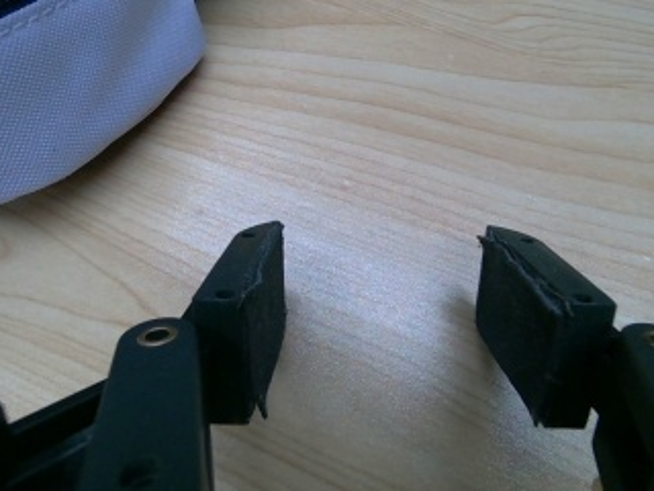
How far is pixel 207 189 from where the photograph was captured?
12.7 centimetres

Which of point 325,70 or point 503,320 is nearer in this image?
point 503,320

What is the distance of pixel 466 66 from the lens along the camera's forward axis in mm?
152

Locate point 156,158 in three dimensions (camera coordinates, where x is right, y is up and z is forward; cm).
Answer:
(-5.0, 2.6, 13.3)

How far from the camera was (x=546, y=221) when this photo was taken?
120 millimetres

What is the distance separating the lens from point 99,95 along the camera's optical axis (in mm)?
113

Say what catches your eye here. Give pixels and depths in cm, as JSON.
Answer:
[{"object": "case", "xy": [39, 93], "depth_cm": 10.1}]

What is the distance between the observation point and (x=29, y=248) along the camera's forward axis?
11.9 centimetres

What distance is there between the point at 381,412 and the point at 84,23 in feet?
0.367

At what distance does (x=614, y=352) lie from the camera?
0.064 metres

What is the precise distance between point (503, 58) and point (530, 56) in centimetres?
1.0

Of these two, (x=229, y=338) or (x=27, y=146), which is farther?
(x=27, y=146)

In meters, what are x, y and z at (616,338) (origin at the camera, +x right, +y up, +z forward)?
(0.044, -0.014, 0.065)

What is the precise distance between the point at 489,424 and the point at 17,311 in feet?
0.371

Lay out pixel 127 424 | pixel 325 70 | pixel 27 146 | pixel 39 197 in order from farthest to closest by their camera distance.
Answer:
pixel 325 70
pixel 39 197
pixel 27 146
pixel 127 424

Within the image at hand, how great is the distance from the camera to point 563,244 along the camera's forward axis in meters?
0.116

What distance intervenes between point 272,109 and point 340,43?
0.039 meters

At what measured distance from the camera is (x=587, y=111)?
0.462 feet
